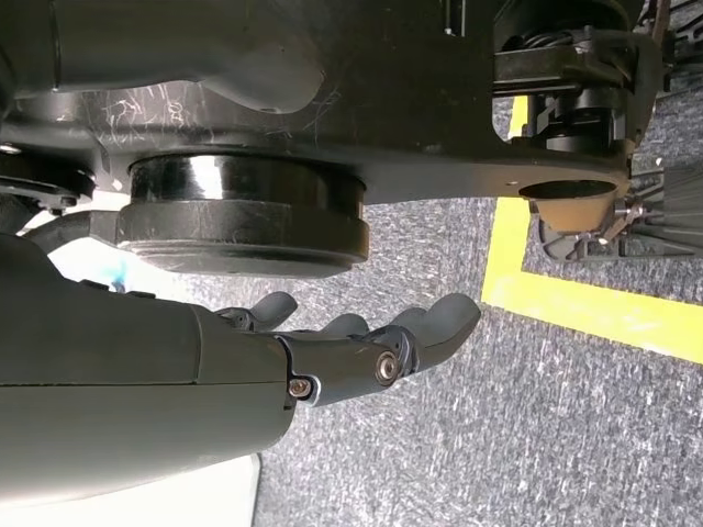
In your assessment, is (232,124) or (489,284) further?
(489,284)

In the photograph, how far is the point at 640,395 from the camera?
60.4 cm

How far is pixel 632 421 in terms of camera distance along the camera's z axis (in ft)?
2.00

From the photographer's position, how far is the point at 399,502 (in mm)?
867

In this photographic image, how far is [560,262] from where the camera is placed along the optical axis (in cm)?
68.6

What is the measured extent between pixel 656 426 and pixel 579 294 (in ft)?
0.59

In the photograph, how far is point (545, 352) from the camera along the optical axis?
69.3 cm

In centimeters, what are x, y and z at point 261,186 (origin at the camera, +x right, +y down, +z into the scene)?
(-3.7, -3.2, 20.2)

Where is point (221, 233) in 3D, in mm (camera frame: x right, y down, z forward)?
(-54, -13, 201)

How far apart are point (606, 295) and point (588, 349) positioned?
75mm

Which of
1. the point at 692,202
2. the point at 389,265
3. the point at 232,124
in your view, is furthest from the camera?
the point at 389,265

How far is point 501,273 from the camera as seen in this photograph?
2.464 ft

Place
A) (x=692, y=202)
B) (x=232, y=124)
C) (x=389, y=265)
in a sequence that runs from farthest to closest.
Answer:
(x=389, y=265)
(x=692, y=202)
(x=232, y=124)

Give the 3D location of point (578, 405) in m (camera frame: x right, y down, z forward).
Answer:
(0.300, 0.188, 0.657)

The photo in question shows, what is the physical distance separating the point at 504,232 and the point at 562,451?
1.041 feet

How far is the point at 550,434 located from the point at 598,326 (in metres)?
0.16

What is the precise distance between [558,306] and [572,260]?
0.218 feet

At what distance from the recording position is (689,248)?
568 mm

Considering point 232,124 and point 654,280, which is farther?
point 654,280

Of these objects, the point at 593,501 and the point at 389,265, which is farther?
the point at 389,265

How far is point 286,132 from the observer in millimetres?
194

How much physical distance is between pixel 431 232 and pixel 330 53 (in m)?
0.67

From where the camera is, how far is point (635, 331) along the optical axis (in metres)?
0.61
